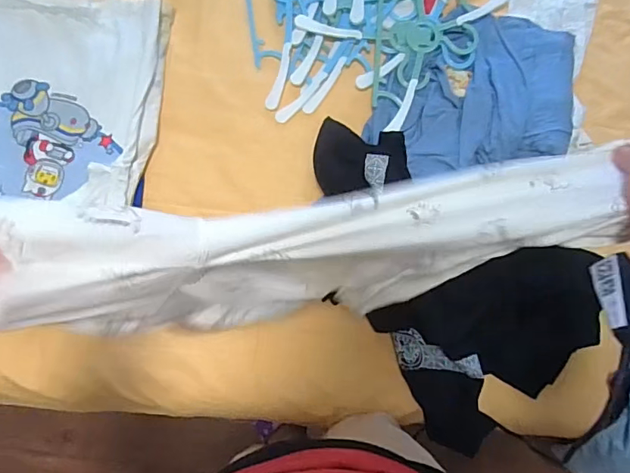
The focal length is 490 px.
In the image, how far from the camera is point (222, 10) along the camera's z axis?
32.08 inches

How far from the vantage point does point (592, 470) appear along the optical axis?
77.8 centimetres

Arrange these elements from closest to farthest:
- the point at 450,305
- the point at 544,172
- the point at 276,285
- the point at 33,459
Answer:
the point at 544,172 → the point at 276,285 → the point at 450,305 → the point at 33,459

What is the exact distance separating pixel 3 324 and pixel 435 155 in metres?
0.632

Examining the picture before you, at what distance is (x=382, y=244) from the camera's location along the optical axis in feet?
1.269

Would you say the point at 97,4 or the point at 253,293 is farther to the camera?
the point at 97,4

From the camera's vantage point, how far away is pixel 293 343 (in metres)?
0.736

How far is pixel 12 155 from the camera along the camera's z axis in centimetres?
75.1

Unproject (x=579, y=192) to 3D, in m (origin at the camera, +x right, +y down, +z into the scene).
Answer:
(0.224, -0.037, 0.419)

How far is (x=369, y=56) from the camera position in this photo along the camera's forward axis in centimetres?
78.7

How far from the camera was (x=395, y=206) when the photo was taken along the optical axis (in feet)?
1.286

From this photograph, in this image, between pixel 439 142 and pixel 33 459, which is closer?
pixel 439 142

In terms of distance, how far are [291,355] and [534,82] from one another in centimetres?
56.9

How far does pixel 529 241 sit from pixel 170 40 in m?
0.644

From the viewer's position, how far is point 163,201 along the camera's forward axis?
2.544ft

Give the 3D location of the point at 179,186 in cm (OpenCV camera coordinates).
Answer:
(-21.7, -8.0, 77.9)

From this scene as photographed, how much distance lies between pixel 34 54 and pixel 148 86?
188mm

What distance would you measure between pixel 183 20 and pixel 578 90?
0.663 m

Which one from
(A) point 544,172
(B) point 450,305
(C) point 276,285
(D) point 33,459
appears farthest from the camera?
(D) point 33,459

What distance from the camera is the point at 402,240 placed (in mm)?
388

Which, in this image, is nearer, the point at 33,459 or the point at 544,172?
the point at 544,172

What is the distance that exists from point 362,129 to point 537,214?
0.412 meters

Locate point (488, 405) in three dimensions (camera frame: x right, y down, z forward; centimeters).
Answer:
(26.2, 25.6, 75.0)
